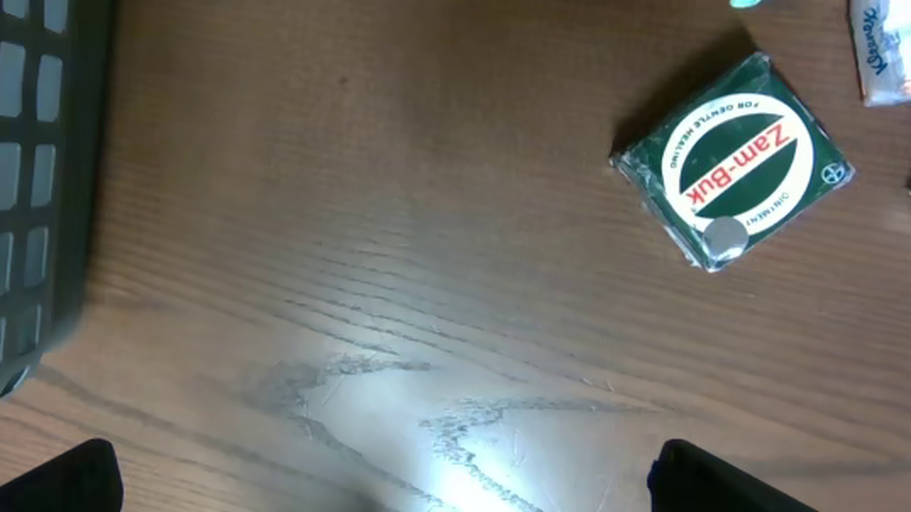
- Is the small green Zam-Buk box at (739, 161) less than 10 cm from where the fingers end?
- no
